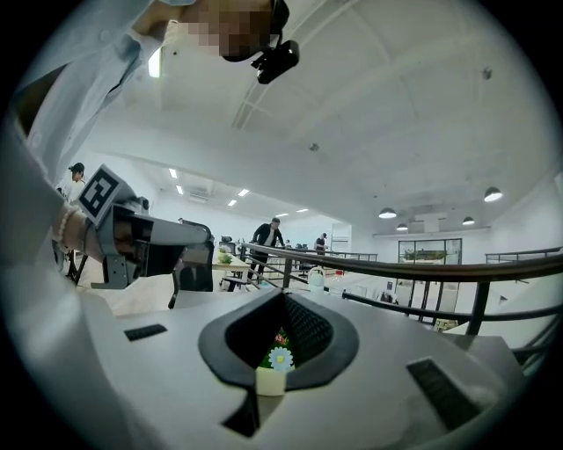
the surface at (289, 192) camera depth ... 3.305 metres
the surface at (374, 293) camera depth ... 6.109 metres
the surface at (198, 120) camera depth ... 2.063 metres
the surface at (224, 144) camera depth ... 2.407 metres
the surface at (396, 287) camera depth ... 5.986 metres
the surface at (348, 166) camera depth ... 3.520 metres
